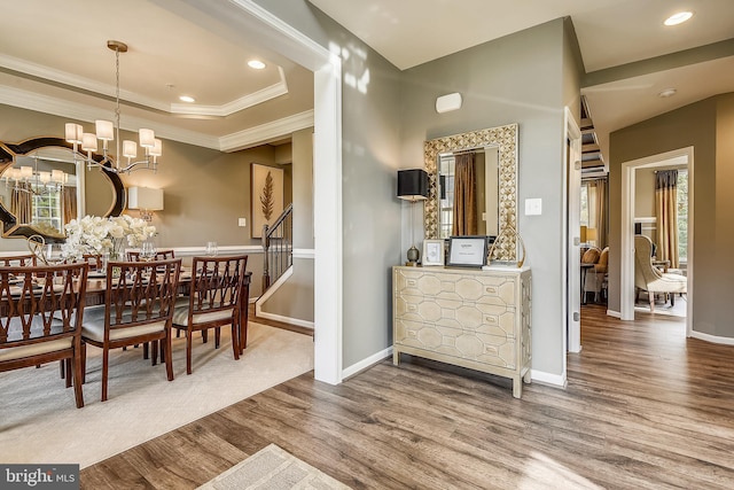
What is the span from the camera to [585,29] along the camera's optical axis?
277 centimetres

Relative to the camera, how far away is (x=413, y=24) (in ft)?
8.73

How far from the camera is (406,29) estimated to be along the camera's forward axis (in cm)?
272

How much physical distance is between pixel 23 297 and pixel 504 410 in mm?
2965

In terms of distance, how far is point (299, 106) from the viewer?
4180mm

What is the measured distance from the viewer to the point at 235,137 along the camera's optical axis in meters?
5.35

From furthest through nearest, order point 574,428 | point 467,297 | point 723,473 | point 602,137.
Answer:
point 602,137 > point 467,297 > point 574,428 > point 723,473

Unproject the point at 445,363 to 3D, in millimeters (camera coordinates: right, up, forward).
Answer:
(679, -1021, 2988)

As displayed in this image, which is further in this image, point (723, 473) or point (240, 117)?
point (240, 117)

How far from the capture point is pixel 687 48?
10.1ft

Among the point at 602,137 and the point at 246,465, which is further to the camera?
the point at 602,137

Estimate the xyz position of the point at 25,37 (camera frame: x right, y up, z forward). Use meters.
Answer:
(-2.80, 1.70, 2.84)

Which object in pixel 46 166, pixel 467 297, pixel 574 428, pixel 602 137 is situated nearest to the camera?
pixel 574 428

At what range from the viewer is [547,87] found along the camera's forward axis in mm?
2641

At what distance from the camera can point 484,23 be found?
2654 mm

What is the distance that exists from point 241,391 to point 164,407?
0.48 m

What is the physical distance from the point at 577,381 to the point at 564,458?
1.13m

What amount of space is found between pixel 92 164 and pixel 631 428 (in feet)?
16.7

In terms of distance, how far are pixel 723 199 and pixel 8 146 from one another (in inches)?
302

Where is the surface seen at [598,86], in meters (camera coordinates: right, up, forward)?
(2.35, 1.61, 3.52)

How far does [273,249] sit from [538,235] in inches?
158

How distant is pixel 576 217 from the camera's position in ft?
10.9

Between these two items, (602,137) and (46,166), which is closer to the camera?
(46,166)
